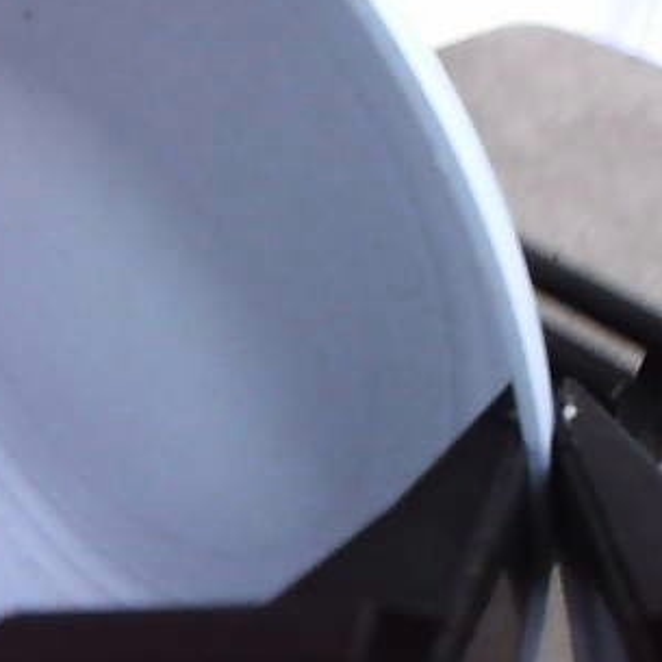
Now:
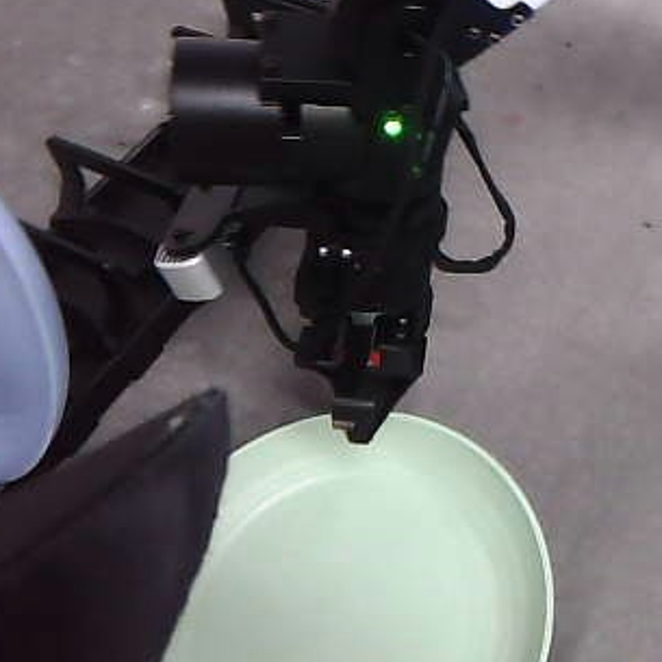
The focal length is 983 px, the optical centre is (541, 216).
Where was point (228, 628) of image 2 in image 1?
out of view
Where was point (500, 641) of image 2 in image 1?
out of view
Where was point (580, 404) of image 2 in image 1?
out of view
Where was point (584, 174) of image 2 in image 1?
out of view
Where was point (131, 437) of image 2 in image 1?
on the gripper
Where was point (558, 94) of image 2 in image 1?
out of view
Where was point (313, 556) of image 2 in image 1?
out of view
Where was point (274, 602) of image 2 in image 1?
out of view
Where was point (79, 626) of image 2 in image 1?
on the gripper
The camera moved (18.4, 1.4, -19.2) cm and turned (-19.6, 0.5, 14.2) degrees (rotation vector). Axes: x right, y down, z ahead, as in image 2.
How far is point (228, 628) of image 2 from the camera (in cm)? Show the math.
In image 1: out of view, so can't triangulate
Depth ≈ 47.7 cm
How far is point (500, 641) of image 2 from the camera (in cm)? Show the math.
In image 1: out of view, so can't triangulate
Depth ≈ 45.6 cm
